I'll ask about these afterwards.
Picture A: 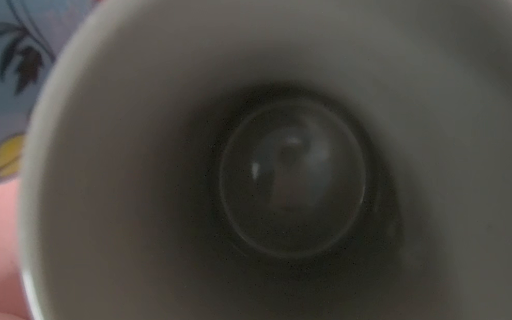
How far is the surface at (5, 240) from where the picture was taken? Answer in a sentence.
From where the picture was taken, the surface at (5, 240) is about 173 millimetres away.
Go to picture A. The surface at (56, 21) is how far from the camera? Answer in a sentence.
The z-distance from the camera to the surface at (56, 21) is 86 millimetres.
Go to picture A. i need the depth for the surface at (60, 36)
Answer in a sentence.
The range from the camera to the surface at (60, 36) is 86 millimetres.
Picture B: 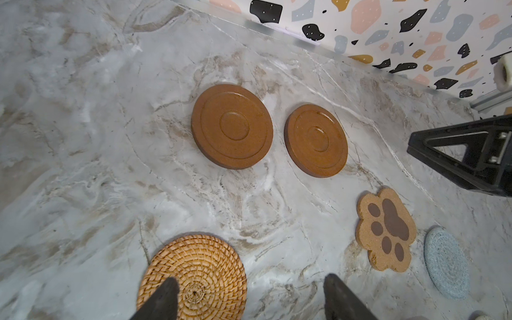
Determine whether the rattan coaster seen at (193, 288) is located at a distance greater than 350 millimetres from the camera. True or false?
False.
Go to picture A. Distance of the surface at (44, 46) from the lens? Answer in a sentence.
The range from the camera to the surface at (44, 46) is 81 millimetres.
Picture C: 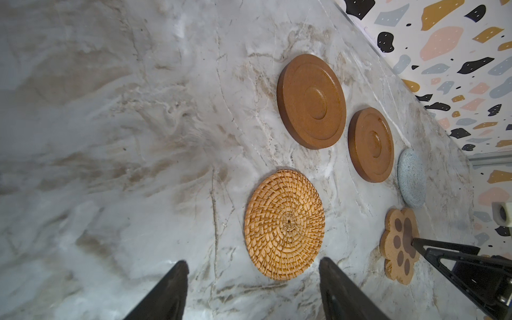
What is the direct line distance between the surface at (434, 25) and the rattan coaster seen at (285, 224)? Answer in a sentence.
In the real scene, the surface at (434, 25) and the rattan coaster seen at (285, 224) are separated by 412 millimetres, point to point.
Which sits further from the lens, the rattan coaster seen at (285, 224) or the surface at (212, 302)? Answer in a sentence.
Of the surface at (212, 302) and the rattan coaster seen at (285, 224), the one with the larger depth is the rattan coaster seen at (285, 224).
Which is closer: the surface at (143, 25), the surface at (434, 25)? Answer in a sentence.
Looking at the surface at (143, 25) and the surface at (434, 25), what sits nearer the lens is the surface at (143, 25).
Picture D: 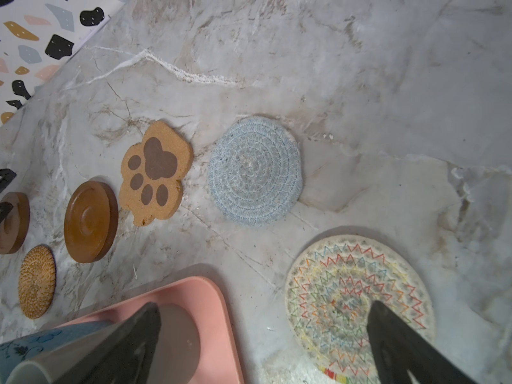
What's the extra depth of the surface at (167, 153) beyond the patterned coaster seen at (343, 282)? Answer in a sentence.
The difference in camera distance, the surface at (167, 153) minus the patterned coaster seen at (343, 282), is 98 millimetres.
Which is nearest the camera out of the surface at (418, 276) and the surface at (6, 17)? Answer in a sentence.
Of the surface at (418, 276) and the surface at (6, 17), the lower depth value goes to the surface at (418, 276).
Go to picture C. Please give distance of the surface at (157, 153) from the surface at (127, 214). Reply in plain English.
Straight-line distance, the surface at (157, 153) to the surface at (127, 214): 46 millimetres.
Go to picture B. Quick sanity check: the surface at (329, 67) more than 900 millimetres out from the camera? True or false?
False.
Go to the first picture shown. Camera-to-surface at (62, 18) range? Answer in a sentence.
The surface at (62, 18) is at a depth of 88 millimetres.
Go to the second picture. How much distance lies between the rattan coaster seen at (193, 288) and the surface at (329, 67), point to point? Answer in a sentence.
The vector from the rattan coaster seen at (193, 288) to the surface at (329, 67) has a length of 389 millimetres.
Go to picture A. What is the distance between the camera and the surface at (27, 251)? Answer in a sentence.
The range from the camera to the surface at (27, 251) is 50 millimetres.
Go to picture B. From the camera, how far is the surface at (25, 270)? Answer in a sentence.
The scene depth at the surface at (25, 270) is 165 millimetres.
